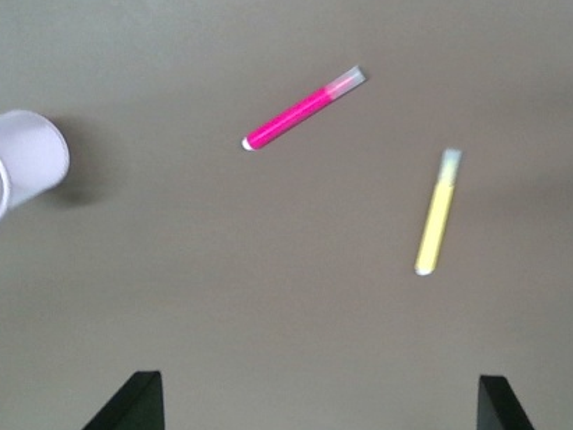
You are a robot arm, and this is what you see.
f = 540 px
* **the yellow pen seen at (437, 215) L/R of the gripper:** right
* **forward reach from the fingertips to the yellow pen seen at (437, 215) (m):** 0.38
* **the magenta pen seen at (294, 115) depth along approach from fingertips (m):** 0.37
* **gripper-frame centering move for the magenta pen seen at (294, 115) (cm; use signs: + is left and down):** [+5, -9]
